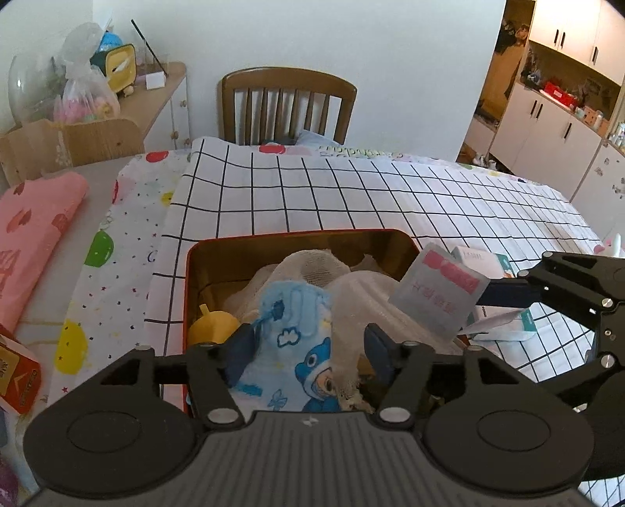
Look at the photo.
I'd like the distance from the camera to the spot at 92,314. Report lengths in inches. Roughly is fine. About 8in
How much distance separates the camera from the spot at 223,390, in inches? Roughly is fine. About 3in
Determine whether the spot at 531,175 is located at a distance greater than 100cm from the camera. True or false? True
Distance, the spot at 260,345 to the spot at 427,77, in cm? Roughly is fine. About 126cm
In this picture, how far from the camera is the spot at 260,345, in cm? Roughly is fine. About 14cm
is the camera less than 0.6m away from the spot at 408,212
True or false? True
